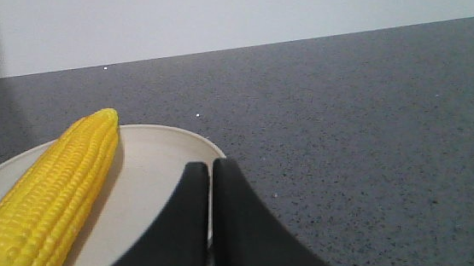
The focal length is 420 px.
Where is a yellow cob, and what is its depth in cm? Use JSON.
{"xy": [14, 257], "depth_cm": 21.4}
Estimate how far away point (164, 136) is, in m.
0.35
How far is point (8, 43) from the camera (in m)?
0.63
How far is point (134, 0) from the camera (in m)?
0.61
